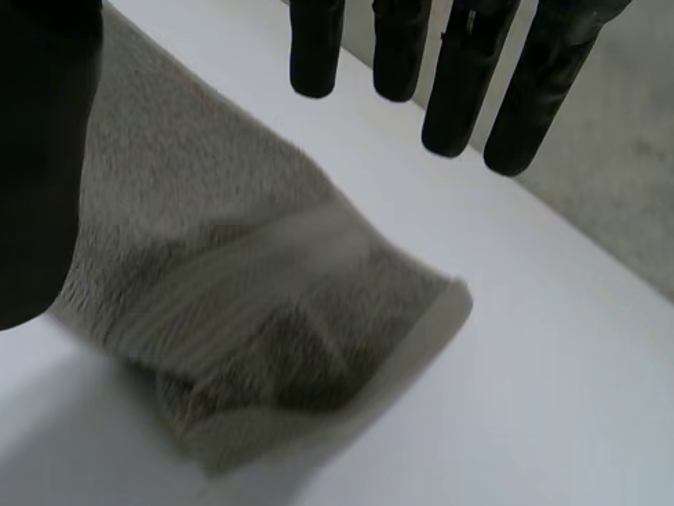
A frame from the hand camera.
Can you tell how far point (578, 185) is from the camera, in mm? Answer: 616 mm
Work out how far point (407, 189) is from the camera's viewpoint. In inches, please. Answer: 20.0 in
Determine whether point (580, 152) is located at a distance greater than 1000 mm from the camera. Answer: no
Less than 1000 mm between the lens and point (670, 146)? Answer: yes
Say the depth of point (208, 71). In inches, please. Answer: 18.7 in
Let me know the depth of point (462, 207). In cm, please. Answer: 53.3 cm
